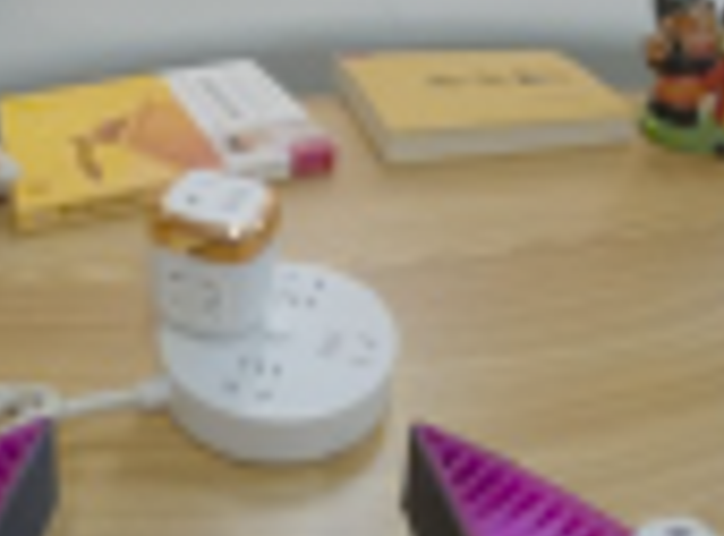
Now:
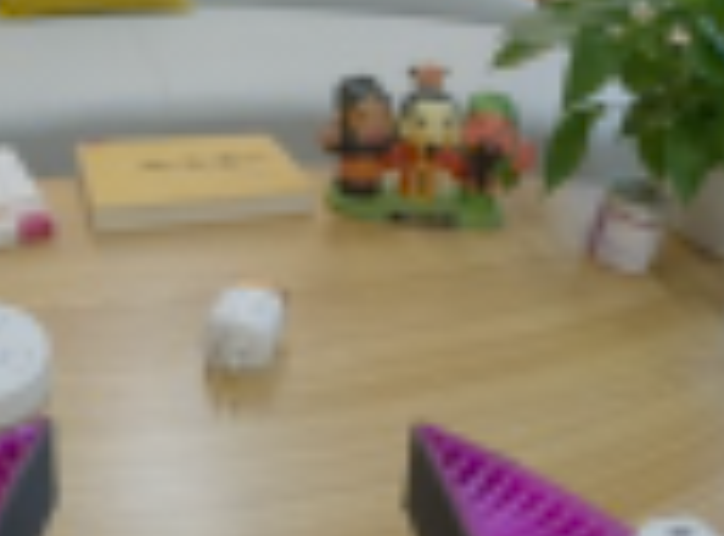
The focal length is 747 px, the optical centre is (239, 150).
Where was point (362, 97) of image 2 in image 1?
[684, 4]
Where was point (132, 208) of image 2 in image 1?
[429, 133]
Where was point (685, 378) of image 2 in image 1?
out of view
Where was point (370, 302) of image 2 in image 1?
out of view
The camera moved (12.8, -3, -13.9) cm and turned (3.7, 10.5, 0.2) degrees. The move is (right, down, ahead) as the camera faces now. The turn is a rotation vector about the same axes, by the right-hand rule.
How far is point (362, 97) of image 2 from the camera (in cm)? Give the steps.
Match in image 1: (684, 4)
Lens distortion: too large to triangulate
Depth ≈ 66.4 cm
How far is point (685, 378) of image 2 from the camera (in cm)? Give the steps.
Match in image 1: out of view, so can't triangulate
Depth ≈ 48.0 cm
